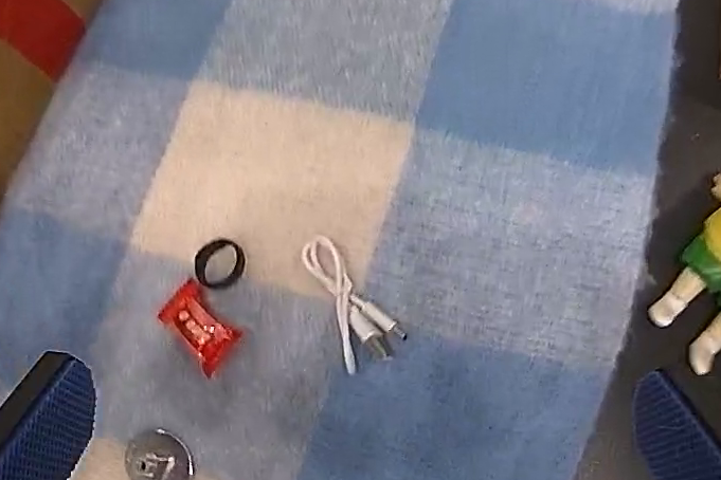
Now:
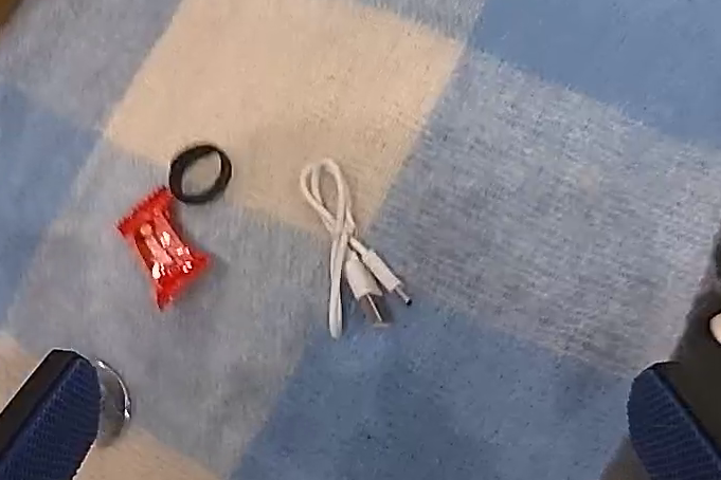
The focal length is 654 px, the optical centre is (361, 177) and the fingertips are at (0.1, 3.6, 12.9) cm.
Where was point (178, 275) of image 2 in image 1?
[217, 347]
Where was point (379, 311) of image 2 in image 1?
[383, 348]
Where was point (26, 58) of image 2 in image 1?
[49, 187]
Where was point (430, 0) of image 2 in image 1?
[381, 93]
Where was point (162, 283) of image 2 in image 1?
[205, 357]
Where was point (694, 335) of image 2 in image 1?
[638, 323]
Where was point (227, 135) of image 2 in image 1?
[234, 229]
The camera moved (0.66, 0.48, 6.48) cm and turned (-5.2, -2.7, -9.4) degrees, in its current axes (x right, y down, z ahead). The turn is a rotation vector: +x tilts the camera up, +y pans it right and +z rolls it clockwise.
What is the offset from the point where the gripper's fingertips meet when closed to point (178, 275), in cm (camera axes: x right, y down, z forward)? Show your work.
In image 1: (217, 347)
Lens distortion: small
With the camera's turn undone = (217, 347) rotated by (5.2, 2.7, 9.4) degrees = (231, 261)
Parallax in x = 231 - 178 = 53 px
Pixels from centre = 231 - 361 = -130 px
Depth = (focal length * move right - pixels from centre * move ahead) / parallax = (654 * 0.66 - (-130) * 6.48) / 53 = (431.64 - (-842.4)) / 53 = 1274.04 / 53 = 24.0 cm
Right of the camera: about -7.0 cm
Down from the camera: about 3.7 cm
From the fingertips = (right, down, depth) - fingertips = (-7.0, 3.7, 24.0) - (0.1, 3.6, 12.9) = (-7.1, 0.1, 11.1) cm
If I closed now, would that point be between the fingertips? no
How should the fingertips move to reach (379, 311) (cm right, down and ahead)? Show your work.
In image 1: (383, 348)
Lens distortion: too large to triangulate
Depth by eye: about 24.2 cm
Right of the camera = (x - centre x) * depth / focal length = (379 - 361) * 24.2 / 654 = 0.7 cm
Down from the camera = (y - centre y) * depth / focal length = (311 - 177) * 24.2 / 654 = 5.0 cm
From the fingertips = (right, down, depth) - fingertips = (0.7, 5.0, 24.2) - (0.1, 3.6, 12.9) = (0.6, 1.4, 11.3) cm
If I closed now, would that point be between the fingertips? no
